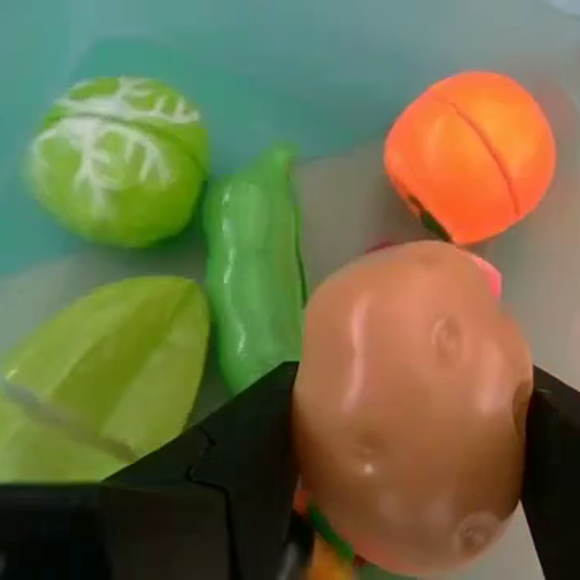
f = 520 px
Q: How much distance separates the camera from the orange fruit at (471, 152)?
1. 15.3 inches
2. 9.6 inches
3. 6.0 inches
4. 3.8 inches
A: 3
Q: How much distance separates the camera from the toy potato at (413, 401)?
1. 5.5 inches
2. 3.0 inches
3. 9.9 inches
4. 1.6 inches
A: 2
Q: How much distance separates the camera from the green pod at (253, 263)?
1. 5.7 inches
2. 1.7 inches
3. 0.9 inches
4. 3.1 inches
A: 1
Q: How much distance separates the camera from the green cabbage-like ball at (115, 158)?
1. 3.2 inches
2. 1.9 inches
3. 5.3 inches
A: 3
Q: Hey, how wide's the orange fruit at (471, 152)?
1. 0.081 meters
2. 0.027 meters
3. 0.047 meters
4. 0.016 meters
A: 3
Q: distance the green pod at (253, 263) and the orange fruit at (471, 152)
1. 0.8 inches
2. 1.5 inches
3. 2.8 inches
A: 3
